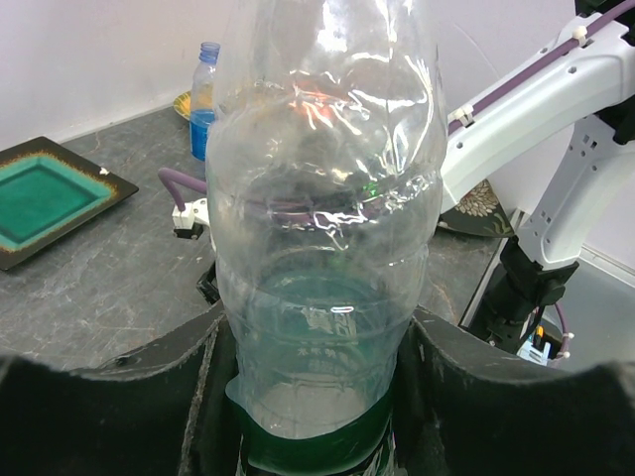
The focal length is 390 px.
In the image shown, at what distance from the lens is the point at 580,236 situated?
1.495ft

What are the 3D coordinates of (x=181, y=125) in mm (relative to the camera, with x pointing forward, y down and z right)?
(772, -228, -285)

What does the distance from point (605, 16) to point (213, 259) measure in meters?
0.497

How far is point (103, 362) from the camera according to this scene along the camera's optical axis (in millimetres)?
427

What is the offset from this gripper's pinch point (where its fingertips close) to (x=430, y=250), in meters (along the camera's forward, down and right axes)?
(0.526, 0.001, 0.187)

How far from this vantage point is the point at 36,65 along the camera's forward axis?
0.598 metres

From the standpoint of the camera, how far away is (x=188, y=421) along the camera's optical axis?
70 millimetres

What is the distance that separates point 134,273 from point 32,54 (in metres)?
0.387

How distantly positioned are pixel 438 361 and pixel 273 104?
6.1cm

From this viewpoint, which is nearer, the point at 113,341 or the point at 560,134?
the point at 113,341

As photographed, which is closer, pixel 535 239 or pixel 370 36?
pixel 370 36

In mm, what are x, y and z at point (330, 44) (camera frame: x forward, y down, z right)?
(79, -40, 2)

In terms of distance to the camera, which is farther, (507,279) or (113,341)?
(507,279)

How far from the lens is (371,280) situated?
8.4 cm

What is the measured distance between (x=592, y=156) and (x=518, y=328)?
11.34 inches

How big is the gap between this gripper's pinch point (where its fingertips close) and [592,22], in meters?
0.311

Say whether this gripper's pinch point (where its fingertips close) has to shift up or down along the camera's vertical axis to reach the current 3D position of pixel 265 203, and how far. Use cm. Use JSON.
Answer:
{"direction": "up", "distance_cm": 2.6}

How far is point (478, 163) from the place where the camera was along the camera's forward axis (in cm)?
32.2

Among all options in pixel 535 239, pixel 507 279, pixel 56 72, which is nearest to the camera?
pixel 535 239

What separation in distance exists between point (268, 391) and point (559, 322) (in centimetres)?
66.5

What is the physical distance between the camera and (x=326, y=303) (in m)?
0.083

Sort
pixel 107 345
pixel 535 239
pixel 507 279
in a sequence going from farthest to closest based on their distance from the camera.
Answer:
pixel 507 279 > pixel 535 239 > pixel 107 345

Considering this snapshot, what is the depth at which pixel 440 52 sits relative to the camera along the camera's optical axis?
75.4 centimetres

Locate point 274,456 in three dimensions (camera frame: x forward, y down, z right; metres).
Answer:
(0.094, 0.053, -0.012)

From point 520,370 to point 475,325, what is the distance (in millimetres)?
547

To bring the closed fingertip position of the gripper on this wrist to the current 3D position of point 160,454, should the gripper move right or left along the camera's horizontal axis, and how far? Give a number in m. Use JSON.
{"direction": "left", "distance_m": 0.025}

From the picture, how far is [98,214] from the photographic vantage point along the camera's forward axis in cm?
56.8
